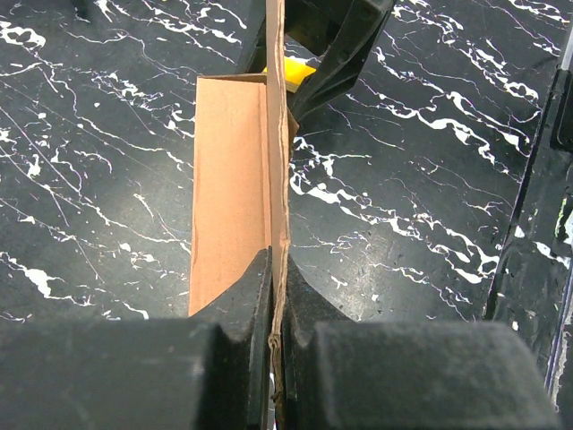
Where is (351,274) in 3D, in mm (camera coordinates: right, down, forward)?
(64, 51, 314)

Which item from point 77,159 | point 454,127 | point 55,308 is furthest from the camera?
point 454,127

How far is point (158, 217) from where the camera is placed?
307 millimetres

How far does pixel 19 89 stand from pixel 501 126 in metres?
0.506

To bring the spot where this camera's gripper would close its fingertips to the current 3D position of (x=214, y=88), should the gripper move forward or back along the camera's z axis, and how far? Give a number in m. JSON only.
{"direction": "forward", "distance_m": 0.039}

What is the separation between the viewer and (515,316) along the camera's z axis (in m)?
0.324

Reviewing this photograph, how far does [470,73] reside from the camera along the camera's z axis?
0.418 metres

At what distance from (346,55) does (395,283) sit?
0.643ft

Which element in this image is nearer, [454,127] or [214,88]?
[214,88]

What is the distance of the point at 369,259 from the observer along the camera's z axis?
1.052 feet

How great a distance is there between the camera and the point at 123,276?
286 millimetres

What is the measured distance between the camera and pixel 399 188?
0.351 metres

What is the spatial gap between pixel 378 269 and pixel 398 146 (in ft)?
0.445

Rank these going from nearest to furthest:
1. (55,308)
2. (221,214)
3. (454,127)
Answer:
(221,214), (55,308), (454,127)

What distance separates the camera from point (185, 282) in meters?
0.291

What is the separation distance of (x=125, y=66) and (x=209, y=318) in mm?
356

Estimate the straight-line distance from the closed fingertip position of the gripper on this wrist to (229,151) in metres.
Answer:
0.062

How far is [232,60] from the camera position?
37.5cm

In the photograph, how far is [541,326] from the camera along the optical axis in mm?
324

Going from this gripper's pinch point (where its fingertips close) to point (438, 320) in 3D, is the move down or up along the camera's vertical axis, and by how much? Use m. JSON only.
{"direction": "down", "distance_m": 0.073}

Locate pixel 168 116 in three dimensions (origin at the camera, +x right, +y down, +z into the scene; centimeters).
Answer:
(-10.9, -9.9, 34.1)

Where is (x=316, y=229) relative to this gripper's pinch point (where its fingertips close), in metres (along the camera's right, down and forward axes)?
(0.035, -0.008, 0.174)

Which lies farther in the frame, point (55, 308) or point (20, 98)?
point (20, 98)

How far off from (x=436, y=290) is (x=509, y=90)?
0.275 meters

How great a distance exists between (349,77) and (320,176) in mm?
98

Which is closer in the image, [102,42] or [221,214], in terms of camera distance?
[221,214]

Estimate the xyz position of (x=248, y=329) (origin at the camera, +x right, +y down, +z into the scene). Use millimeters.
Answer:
(-6, 23, 71)
